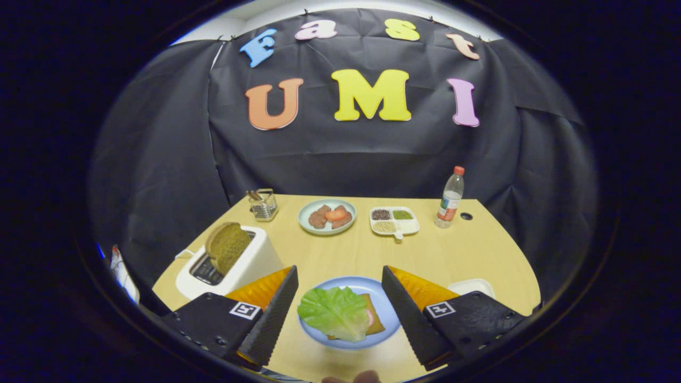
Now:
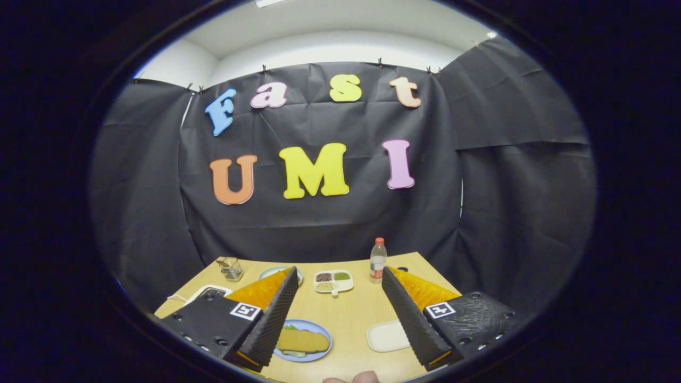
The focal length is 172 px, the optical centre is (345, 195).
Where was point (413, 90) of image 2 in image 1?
[469, 46]
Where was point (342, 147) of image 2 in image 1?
[405, 74]
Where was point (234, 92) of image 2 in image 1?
[274, 31]
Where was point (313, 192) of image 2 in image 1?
[369, 115]
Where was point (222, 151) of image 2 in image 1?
[261, 80]
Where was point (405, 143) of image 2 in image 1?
[470, 85]
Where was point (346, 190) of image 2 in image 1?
[407, 117]
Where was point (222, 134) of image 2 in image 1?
[261, 65]
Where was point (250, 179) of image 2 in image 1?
[295, 101]
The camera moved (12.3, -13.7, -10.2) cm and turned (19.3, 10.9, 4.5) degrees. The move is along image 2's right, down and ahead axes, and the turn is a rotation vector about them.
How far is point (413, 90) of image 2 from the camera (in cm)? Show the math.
Match in image 1: (469, 46)
Lens distortion: too large to triangulate
Depth: about 83.5 cm
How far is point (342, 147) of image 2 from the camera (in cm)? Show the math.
Match in image 1: (405, 74)
Lens distortion: too large to triangulate
Depth: about 87.5 cm
